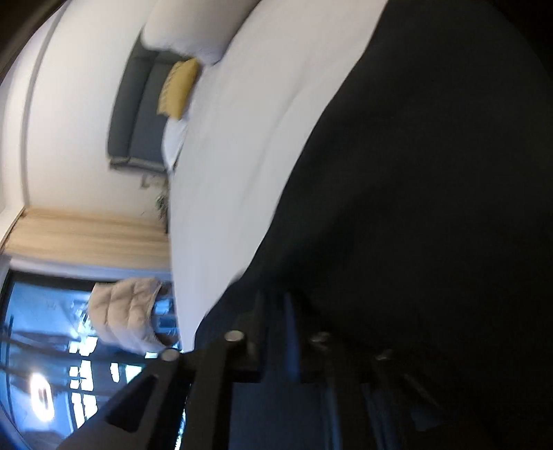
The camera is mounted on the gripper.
What's the range from the camera to pixel (236, 260), in cm? Digits only. Answer: 20.5
Range to pixel (167, 174), in cm? Digits only. Answer: 169.6
Pixel (127, 217) vs pixel (239, 107): is the first one nearer the camera? True or false? Answer: False
9 centimetres — is pixel (286, 89) closer than that to the camera? True or false? Answer: False
How much distance separates the camera from pixel (209, 351), in cm? Digits only. Answer: 7.0
I want to know how far pixel (195, 67) is from the camera. In cm, please. Digits only. Answer: 87.5
